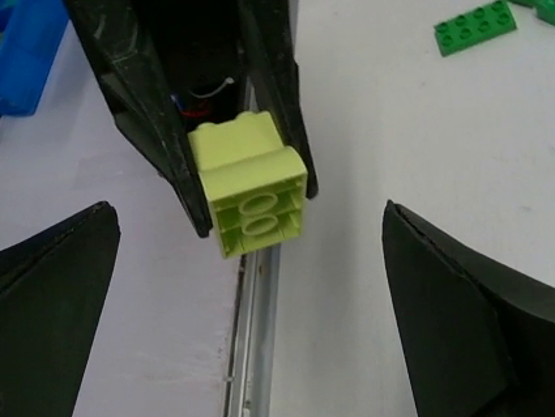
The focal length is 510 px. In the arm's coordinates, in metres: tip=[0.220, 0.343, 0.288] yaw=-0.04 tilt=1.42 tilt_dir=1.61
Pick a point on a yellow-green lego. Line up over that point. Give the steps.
Yellow-green lego: at (252, 175)
Going straight down, the gripper lands at: (443, 350)
Gap right in the image ≈ -0.004 m
Gap up in the image ≈ 0.017 m
Image right, in the arm's axes = (cos(yaw), sin(yaw)) = (cos(-0.04), sin(-0.04)) = (0.999, -0.040)
Image up, in the arm's axes = (-sin(yaw), cos(yaw)) = (0.040, 0.999)
Move = gap right × image right + gap up × image up = -0.004 × (0.999, -0.040) + 0.017 × (0.040, 0.999) = (-0.003, 0.017) m
Goal = tip + move = (0.220, 0.343) + (-0.003, 0.017) = (0.217, 0.360) m
Length of the move = √((-0.003)² + 0.017²) = 0.017 m
Lined up before the move (within 0.02 m)? 0.017 < 0.02, so yes
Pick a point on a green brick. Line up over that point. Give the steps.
Green brick: at (490, 21)
Going straight down, the gripper lands at: (443, 350)
Gap right in the image ≈ 0.084 m
Gap up in the image ≈ 0.260 m
Image right, in the arm's axes = (cos(yaw), sin(yaw)) = (cos(-0.04), sin(-0.04)) = (0.999, -0.040)
Image up, in the arm's axes = (-sin(yaw), cos(yaw)) = (0.040, 0.999)
Move = gap right × image right + gap up × image up = 0.084 × (0.999, -0.040) + 0.260 × (0.040, 0.999) = (0.094, 0.256) m
Goal = tip + move = (0.220, 0.343) + (0.094, 0.256) = (0.314, 0.599) m
Length of the move = √(0.094² + 0.256²) = 0.273 m
Lined up before the move (within 0.02 m)? 0.273 ≥ 0.02, so no
